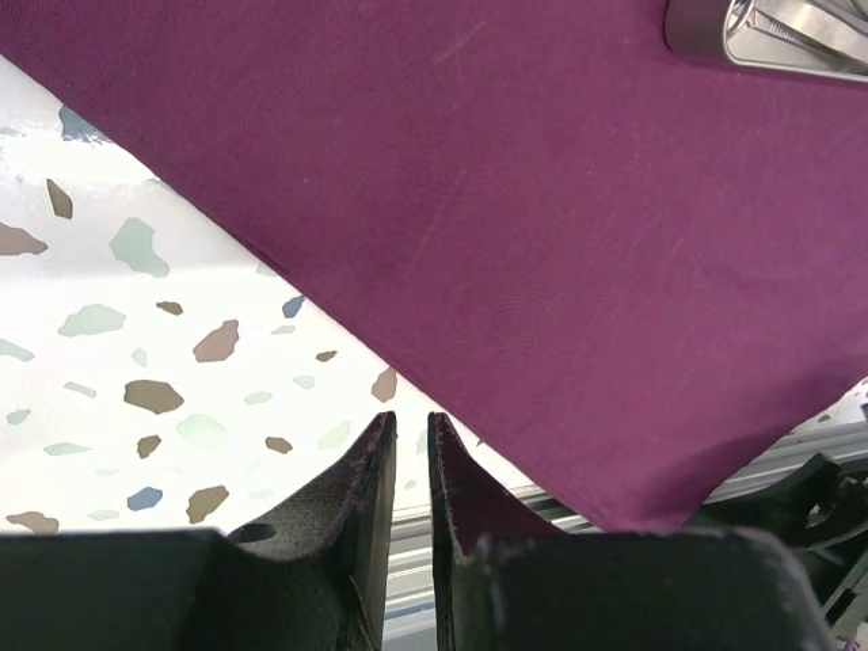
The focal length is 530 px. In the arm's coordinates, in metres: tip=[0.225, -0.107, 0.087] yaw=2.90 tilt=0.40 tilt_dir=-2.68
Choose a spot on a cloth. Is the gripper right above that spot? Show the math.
Cloth: pixel (592, 233)
Where the gripper would land: (360, 291)
Offset right in the picture ≈ 0.102 m
Offset up in the picture ≈ 0.011 m
Picture right, in the arm's axes = (cos(yaw), sin(yaw)) = (cos(2.90), sin(2.90)) = (-0.971, 0.239)
Picture up, in the arm's axes = (-sin(yaw), cos(yaw)) = (-0.239, -0.971)
Move = offset right × picture right + offset up × picture up = 0.102 × (-0.971, 0.239) + 0.011 × (-0.239, -0.971) = (-0.102, 0.014) m
New position = tip + move = (0.225, -0.107) + (-0.102, 0.014) = (0.123, -0.093) m
Length of the move = √((-0.102)² + 0.014²) = 0.103 m
Lined up (within 0.02 m)? 0.103 ≥ 0.02, so no
